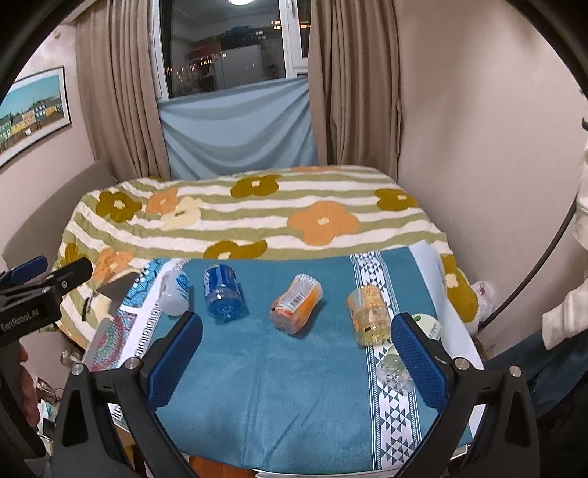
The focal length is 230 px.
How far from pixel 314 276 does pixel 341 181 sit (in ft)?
2.703

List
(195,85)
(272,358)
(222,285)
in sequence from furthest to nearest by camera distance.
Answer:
(195,85), (222,285), (272,358)

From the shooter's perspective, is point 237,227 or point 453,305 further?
point 237,227

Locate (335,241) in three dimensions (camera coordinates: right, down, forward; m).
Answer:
(0.145, -0.034, 0.804)

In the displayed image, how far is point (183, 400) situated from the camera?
0.263 metres

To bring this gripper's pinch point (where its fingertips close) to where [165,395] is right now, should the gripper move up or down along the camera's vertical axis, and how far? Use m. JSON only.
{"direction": "down", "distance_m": 0.018}

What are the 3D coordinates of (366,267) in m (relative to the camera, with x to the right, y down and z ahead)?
(0.147, 0.033, 0.449)

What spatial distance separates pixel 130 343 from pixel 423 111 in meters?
1.458

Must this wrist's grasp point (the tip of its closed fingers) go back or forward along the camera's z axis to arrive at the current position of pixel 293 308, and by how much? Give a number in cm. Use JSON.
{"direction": "forward", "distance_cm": 19.7}

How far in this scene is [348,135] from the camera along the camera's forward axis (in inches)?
50.93

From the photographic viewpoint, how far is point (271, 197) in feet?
3.446

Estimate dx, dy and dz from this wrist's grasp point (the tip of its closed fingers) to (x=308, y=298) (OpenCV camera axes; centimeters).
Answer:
(1.9, 3.7, 21.9)

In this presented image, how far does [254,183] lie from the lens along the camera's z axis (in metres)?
1.155

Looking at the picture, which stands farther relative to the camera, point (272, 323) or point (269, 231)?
point (269, 231)

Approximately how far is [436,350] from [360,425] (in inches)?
9.98

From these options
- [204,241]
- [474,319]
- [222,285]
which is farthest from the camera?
[204,241]

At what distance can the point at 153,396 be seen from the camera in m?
0.054

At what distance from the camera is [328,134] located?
1.332 m

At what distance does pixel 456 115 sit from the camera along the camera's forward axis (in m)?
0.649

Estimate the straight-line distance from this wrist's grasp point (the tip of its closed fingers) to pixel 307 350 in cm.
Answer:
23.2

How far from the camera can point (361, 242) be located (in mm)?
772

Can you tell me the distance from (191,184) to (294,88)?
90.9 centimetres

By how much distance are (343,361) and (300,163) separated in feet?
4.869

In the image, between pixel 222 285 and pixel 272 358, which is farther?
pixel 222 285

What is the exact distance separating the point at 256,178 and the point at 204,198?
0.301 meters

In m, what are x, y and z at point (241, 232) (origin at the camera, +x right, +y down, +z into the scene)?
(-0.216, -0.076, 0.886)

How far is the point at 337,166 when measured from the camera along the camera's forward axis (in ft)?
4.356
